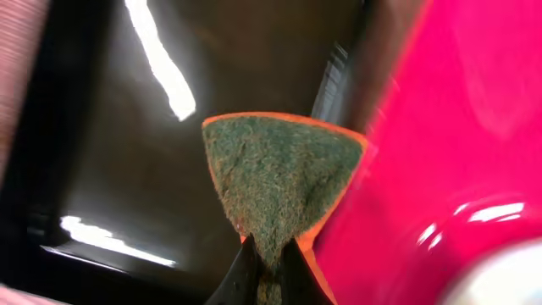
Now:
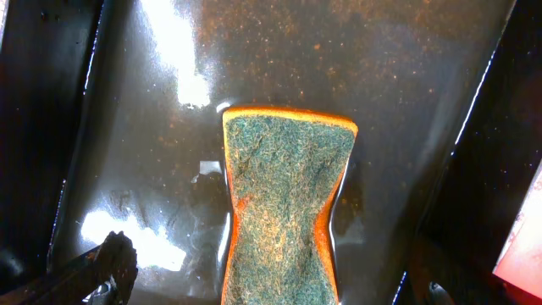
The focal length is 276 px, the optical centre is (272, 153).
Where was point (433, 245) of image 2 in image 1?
on the gripper
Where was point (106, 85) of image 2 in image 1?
[90, 108]
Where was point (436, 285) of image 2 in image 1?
on the gripper
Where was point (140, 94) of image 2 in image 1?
[113, 115]
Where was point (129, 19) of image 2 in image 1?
[108, 65]
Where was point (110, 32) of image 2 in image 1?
[94, 74]
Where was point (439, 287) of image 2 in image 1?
on the gripper
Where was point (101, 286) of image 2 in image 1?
on the gripper
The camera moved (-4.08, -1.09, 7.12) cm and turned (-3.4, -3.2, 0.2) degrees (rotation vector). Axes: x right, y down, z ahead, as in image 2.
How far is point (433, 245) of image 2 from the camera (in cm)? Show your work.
Same point in image 1: it moves with the camera, so can't triangulate
Estimated depth ≈ 8.2 cm
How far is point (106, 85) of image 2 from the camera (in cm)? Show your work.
Same point in image 1: (90, 108)
Lens distortion: small
With the camera's turn undone = (90, 108) rotated by (3.4, 3.2, -0.2) degrees = (109, 93)
Disparity in y = 93 - 85 = 8 px, too small to triangulate
Estimated depth ≈ 13.7 cm
